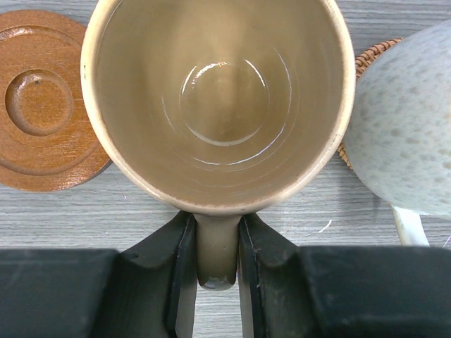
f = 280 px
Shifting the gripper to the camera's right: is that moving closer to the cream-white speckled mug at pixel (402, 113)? Yes.
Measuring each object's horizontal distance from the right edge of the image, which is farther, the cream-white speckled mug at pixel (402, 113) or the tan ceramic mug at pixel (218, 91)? The tan ceramic mug.
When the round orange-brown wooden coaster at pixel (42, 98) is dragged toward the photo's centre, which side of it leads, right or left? Right.
